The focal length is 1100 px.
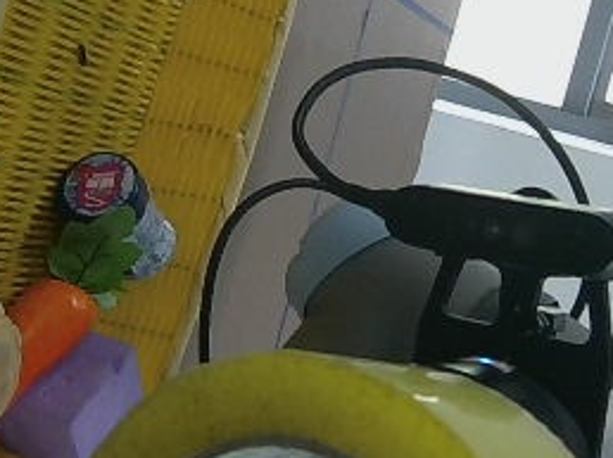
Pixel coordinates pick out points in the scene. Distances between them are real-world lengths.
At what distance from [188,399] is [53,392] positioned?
42.2 centimetres

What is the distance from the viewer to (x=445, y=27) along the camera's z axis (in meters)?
1.380

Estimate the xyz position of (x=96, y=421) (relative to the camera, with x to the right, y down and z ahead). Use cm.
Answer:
(-11.8, 10.8, 64.0)

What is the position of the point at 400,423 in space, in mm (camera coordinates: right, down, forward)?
(17, 36, 204)

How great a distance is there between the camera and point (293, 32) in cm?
92.9

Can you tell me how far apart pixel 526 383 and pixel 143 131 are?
40.4 cm

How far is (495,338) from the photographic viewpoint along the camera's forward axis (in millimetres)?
377

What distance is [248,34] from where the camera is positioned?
27.79 inches

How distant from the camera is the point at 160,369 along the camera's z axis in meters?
0.719

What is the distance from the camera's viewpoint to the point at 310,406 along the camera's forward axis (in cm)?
21.2

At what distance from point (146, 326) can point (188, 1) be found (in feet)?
0.683

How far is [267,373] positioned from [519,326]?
0.172 metres

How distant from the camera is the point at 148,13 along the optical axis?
0.670m

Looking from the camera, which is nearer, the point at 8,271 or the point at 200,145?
the point at 8,271

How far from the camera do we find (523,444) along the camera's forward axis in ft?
0.709

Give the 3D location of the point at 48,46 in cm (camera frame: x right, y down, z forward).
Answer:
(-13.6, -9.8, 59.2)

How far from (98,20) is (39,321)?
17.0 centimetres

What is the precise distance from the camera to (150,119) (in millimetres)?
707

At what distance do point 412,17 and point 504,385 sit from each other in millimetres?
925
